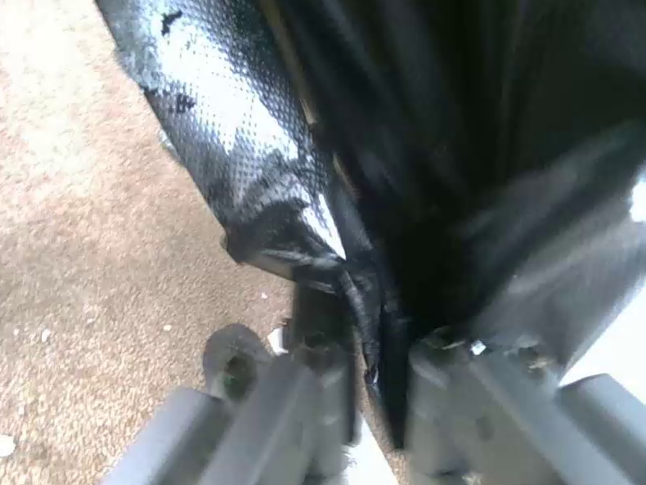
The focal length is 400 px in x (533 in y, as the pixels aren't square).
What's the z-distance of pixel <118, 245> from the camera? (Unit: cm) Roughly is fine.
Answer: 35 cm.
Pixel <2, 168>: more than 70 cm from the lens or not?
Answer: No.
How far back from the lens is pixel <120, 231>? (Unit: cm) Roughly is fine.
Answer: 36 cm.
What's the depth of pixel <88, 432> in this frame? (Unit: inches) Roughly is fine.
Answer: 11 in.
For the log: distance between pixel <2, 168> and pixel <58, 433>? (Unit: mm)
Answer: 187 mm.
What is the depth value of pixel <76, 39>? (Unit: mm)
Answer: 445 mm.
